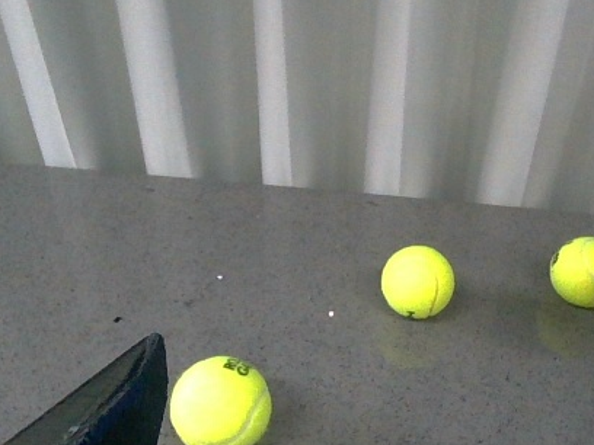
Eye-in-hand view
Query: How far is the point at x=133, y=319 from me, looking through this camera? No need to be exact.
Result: Approximately 53cm.
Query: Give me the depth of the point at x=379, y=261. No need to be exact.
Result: Approximately 62cm.
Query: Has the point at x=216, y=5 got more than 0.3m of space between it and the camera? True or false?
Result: True.
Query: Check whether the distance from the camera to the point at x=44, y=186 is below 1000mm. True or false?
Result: True.
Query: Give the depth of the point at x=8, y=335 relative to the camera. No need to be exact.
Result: Approximately 51cm.
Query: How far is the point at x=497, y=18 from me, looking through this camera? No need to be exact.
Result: Approximately 63cm.
